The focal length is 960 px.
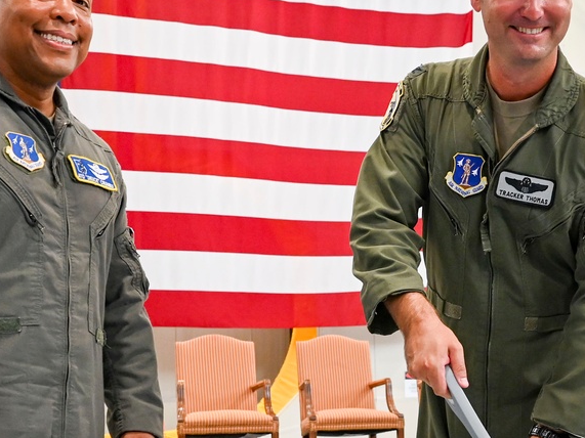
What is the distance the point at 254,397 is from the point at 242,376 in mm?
193

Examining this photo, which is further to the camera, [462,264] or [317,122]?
[317,122]

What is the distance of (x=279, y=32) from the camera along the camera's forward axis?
7843 millimetres

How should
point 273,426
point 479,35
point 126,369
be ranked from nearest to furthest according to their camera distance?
point 126,369 → point 273,426 → point 479,35

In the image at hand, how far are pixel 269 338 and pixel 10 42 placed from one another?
23.6ft

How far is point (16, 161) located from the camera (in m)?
1.92

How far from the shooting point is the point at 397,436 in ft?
24.8

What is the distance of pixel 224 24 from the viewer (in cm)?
769

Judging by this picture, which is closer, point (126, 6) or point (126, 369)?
point (126, 369)

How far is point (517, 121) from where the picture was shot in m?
1.99

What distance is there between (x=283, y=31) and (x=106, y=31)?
146cm

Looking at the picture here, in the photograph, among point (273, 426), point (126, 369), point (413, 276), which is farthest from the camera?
point (273, 426)

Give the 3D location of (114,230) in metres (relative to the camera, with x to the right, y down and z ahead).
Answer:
(-0.41, 0.03, 2.19)

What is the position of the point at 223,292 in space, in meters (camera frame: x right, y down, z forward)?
(-0.53, 0.57, 7.43)

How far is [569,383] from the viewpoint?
69.3 inches

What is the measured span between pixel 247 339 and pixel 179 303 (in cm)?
178

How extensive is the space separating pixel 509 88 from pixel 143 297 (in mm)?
953

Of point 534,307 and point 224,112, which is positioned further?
point 224,112

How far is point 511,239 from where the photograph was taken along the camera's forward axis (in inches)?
76.0

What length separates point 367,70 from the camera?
799 cm

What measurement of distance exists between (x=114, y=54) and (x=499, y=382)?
5.93 m

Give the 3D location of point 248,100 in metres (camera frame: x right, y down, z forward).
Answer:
(-0.36, -0.95, 7.69)

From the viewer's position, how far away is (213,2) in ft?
25.2
